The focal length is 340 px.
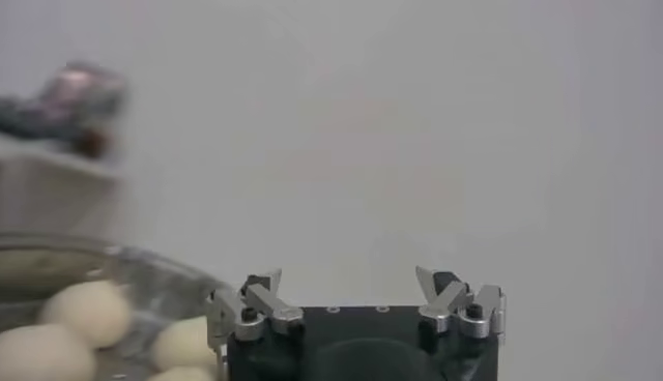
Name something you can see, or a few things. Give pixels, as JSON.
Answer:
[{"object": "steamer", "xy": [155, 269]}]

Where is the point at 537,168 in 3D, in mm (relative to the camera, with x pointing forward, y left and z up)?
(534, -320, 45)

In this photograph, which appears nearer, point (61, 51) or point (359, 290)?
point (359, 290)

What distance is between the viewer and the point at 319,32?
795mm

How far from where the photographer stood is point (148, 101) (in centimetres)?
99.6

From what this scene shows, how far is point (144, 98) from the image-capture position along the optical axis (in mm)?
1008

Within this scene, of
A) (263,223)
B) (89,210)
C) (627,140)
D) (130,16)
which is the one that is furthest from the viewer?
(130,16)

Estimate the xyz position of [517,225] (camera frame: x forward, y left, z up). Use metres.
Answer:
(0.522, -0.282, -0.044)

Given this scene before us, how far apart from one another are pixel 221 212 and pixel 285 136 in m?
0.227

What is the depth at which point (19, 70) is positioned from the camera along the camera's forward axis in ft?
3.453

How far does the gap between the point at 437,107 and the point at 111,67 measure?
1027mm

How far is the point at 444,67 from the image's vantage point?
25.28 inches

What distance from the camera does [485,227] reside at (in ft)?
1.770

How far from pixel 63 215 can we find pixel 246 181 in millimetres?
688

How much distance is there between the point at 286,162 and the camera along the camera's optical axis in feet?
2.407

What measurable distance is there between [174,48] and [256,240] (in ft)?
2.251

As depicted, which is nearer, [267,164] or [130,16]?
[267,164]

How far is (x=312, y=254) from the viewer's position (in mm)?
653
